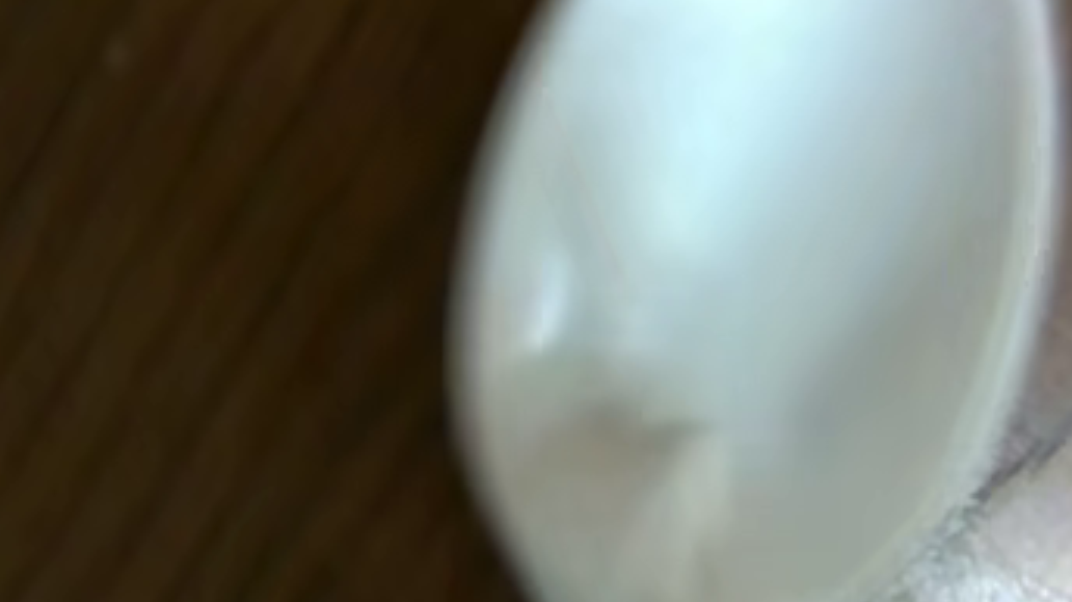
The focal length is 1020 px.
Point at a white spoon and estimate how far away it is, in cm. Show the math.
Pixel: (761, 229)
Edges: (462, 449), (989, 449)
Span in the image = 989 − 462 = 527 px
Real span ≈ 4.4 cm
Distance from the camera = focal length × real span ÷ span in the image = 1020 × 4.4 ÷ 527 = 8.5 cm
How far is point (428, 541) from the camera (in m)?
0.089
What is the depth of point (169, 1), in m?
0.076
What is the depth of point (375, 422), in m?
0.086
